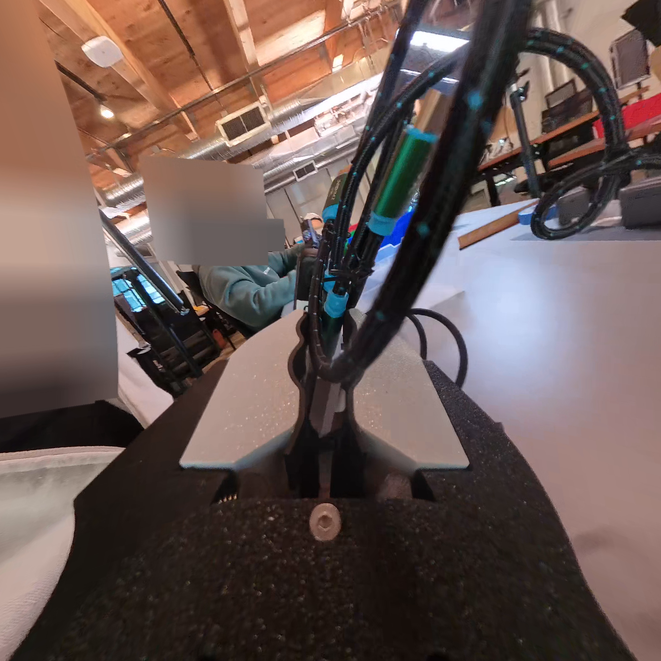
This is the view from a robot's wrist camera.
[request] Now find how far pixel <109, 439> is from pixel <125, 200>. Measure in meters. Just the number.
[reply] 5.48
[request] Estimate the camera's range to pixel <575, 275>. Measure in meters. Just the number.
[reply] 0.37
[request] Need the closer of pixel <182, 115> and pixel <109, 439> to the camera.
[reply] pixel <109, 439>
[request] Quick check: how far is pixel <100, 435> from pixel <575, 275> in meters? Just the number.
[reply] 0.55
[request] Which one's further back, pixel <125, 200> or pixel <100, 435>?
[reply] pixel <125, 200>
